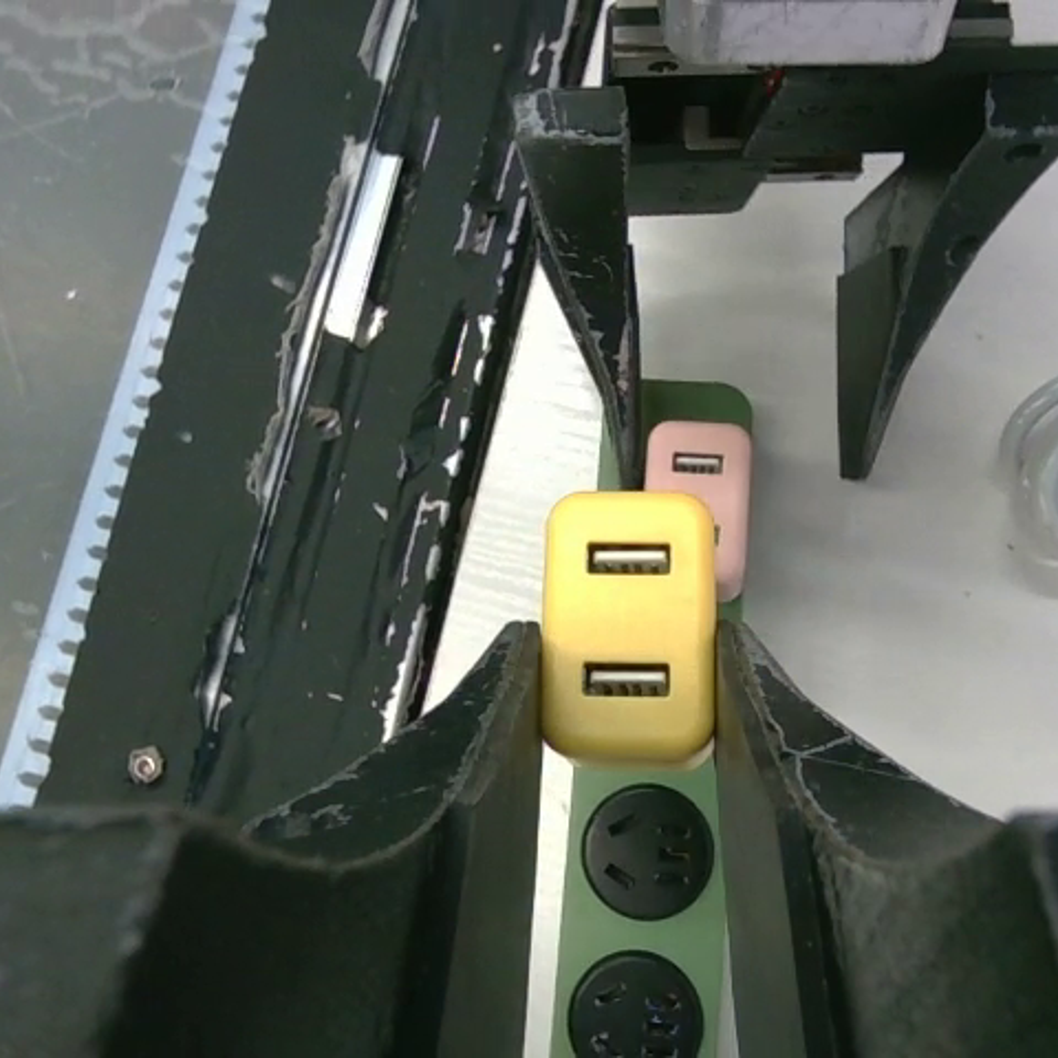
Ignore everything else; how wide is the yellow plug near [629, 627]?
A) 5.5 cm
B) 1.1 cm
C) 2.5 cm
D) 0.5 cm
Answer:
C) 2.5 cm
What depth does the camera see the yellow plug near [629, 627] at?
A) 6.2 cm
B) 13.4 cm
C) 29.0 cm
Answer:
B) 13.4 cm
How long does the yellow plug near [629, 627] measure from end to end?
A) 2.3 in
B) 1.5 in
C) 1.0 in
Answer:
B) 1.5 in
